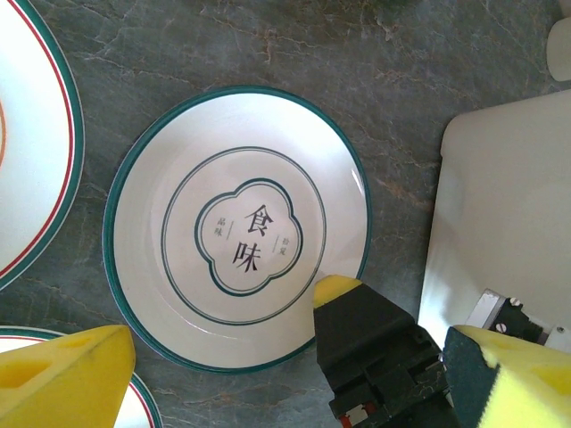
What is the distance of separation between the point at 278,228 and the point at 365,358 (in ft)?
0.322

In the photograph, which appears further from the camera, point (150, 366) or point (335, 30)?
point (335, 30)

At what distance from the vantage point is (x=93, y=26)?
0.180 meters

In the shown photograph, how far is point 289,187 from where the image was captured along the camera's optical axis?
0.788ft

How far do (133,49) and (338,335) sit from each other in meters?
0.194

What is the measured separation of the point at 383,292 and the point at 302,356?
0.090m

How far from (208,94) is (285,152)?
0.064m

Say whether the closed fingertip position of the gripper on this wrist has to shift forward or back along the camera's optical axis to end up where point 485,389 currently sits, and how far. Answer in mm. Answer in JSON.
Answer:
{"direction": "back", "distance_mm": 19}

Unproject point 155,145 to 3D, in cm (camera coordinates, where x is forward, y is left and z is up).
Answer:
(18.6, 6.7, 3.7)

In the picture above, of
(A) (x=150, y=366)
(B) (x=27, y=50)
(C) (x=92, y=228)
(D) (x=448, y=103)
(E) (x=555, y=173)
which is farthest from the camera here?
(D) (x=448, y=103)

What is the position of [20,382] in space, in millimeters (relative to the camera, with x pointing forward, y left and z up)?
(73, 55, -35)

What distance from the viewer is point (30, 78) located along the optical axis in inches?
6.26

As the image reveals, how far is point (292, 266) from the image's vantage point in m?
0.249

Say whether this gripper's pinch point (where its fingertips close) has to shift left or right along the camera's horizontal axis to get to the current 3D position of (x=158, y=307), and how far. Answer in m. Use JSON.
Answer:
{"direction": "left", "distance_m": 0.071}

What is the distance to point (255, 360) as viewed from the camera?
230 millimetres

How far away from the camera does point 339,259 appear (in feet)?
0.859

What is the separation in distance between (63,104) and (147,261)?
88 mm

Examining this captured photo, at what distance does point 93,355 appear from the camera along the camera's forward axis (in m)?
0.078

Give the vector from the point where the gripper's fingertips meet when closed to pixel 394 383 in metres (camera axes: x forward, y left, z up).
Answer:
(0.077, -0.054, -0.048)

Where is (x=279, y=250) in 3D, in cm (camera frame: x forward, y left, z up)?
(24.2, 0.1, -2.4)

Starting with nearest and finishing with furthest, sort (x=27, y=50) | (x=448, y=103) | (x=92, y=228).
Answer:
(x=27, y=50) → (x=92, y=228) → (x=448, y=103)

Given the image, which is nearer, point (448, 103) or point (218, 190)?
point (218, 190)

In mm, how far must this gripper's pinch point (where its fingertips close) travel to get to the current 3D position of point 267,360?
154

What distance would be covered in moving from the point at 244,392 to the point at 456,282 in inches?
7.74

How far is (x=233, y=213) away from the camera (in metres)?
0.223

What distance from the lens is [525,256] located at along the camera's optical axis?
24.9 centimetres

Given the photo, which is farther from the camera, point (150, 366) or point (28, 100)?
point (150, 366)
